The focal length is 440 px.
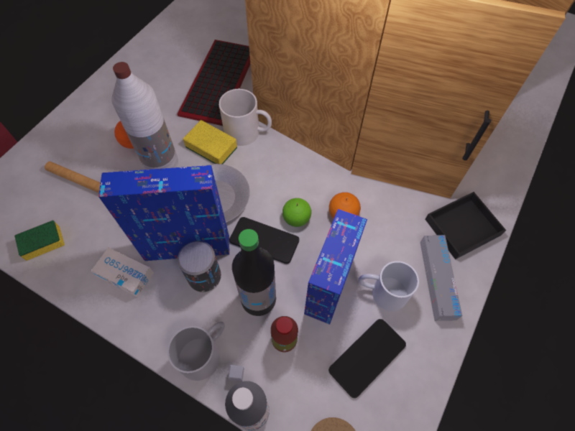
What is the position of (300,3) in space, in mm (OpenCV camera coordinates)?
(24, -384, 801)

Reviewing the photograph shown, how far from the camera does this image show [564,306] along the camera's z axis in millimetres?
1564

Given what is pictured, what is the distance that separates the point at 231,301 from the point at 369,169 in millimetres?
448

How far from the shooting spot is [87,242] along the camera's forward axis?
101.0 cm

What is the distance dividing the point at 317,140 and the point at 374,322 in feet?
1.50

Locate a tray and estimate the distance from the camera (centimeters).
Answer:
(465, 225), 103.3 centimeters

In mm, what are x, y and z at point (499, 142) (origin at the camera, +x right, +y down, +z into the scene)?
(553, -191, 1154)

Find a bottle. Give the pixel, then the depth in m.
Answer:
[254, 275], 0.751 m

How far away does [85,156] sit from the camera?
1.13 m

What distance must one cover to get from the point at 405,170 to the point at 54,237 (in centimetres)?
80.9

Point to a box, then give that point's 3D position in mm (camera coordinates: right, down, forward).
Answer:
(122, 271), at (-351, 120, 939)

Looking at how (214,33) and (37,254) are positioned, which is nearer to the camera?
(37,254)

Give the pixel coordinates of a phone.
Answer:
(366,358)

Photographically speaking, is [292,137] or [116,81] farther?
[292,137]

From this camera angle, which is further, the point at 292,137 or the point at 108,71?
the point at 108,71

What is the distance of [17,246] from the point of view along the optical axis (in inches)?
38.20

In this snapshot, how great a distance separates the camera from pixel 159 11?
231.5 cm

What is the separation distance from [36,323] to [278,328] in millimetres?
1128

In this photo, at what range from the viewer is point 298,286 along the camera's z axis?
0.96 meters

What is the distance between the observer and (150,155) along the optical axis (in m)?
1.02

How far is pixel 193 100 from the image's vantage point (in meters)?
1.20
